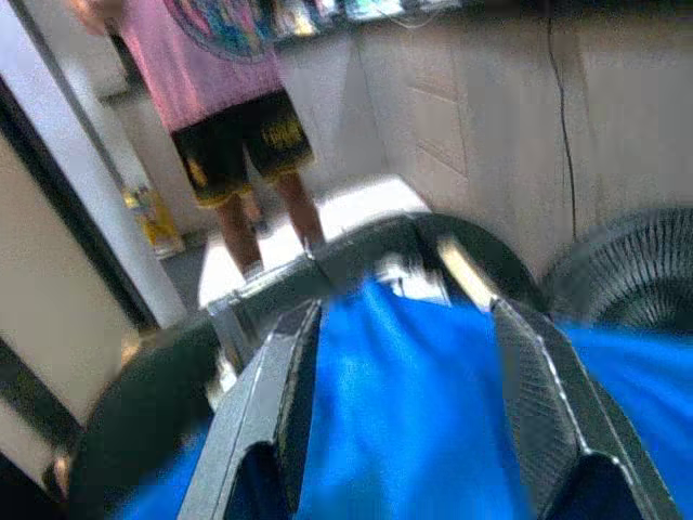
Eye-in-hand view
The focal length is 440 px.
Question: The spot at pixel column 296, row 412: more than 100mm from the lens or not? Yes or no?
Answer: No

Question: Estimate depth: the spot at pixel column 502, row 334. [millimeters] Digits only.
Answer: 102

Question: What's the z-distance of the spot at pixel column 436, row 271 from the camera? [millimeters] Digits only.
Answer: 343

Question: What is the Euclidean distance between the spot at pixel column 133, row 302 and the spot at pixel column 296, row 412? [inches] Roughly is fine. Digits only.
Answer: 38

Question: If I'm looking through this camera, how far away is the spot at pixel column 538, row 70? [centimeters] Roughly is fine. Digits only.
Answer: 83

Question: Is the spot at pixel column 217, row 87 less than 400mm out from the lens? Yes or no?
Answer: No

